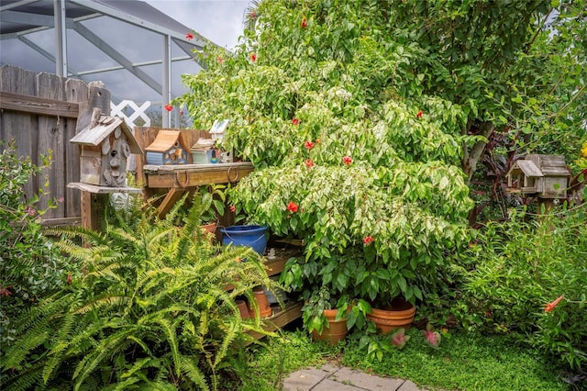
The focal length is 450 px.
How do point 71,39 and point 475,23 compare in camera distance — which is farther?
point 71,39

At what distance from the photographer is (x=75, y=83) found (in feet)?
7.33

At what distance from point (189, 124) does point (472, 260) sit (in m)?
4.50

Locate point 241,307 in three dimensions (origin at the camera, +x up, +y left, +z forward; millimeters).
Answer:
(-728, 339, 2912)

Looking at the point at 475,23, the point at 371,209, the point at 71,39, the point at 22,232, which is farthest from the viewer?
the point at 71,39

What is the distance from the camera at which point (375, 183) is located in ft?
9.54

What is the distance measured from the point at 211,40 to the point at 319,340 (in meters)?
3.18

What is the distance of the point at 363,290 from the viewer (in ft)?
10.0

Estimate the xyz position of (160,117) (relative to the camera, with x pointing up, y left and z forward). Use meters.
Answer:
(1.08, 1.82, 6.11)

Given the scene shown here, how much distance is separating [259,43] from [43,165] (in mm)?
2263

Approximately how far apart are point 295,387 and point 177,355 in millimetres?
957

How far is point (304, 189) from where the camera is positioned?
2896mm

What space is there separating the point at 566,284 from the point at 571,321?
291 mm

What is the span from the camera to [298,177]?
291 cm

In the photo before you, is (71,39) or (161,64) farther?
(161,64)

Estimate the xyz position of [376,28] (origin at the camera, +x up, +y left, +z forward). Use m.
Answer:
(1.36, -0.68, 3.63)

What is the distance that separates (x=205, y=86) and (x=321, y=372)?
2698mm

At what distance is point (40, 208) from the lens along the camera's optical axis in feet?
7.13

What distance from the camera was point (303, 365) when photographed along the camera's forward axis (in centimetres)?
292

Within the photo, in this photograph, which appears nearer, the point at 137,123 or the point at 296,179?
the point at 296,179

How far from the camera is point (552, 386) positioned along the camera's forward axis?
266 centimetres

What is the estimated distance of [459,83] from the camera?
3.63 metres

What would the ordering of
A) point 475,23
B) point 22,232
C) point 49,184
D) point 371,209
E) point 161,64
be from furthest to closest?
point 161,64 > point 475,23 > point 371,209 > point 49,184 > point 22,232
